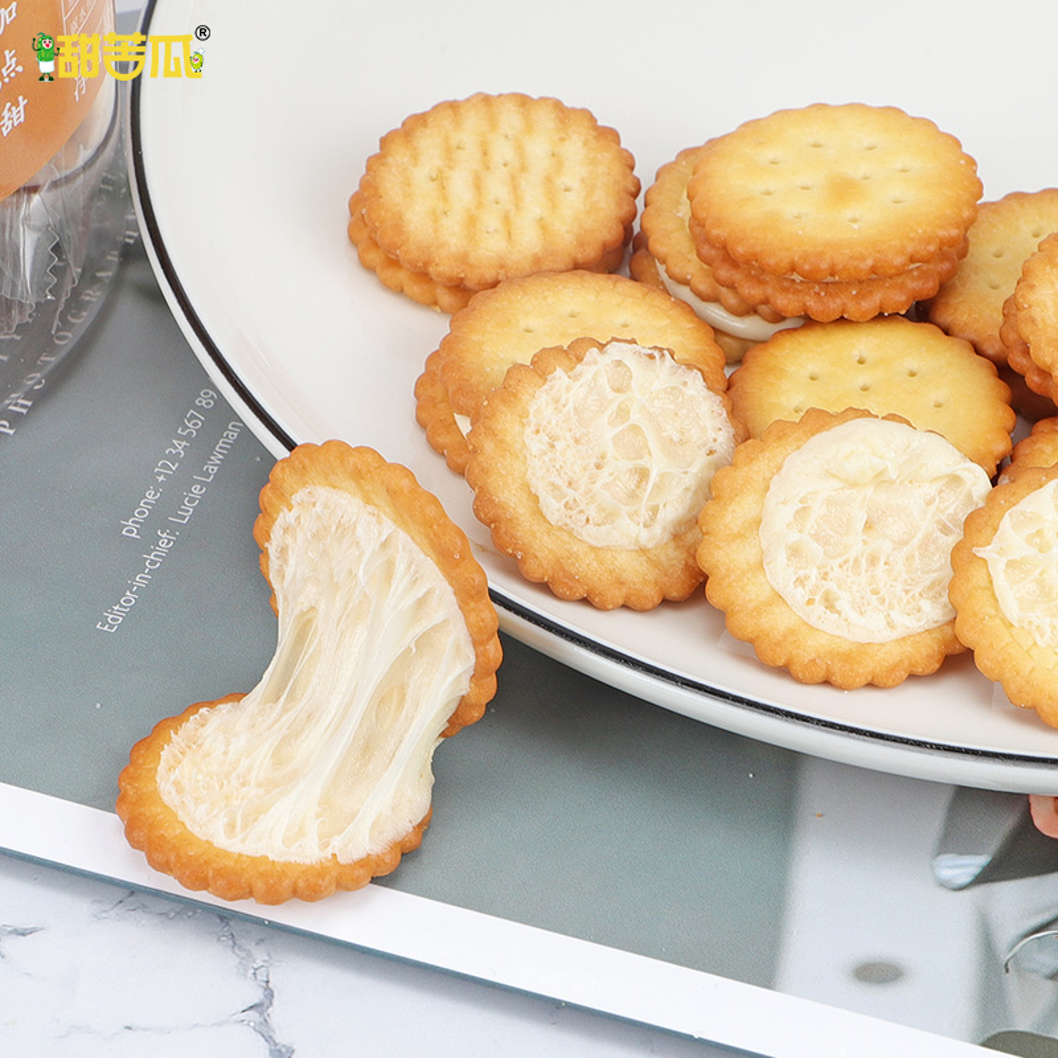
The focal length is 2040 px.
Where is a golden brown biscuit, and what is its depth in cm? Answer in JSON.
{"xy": [327, 692], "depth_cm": 29.8}
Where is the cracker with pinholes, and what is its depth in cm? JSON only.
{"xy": [542, 327], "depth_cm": 34.2}
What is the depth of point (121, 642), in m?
0.333
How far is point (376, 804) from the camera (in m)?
0.295
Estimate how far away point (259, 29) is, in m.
0.407
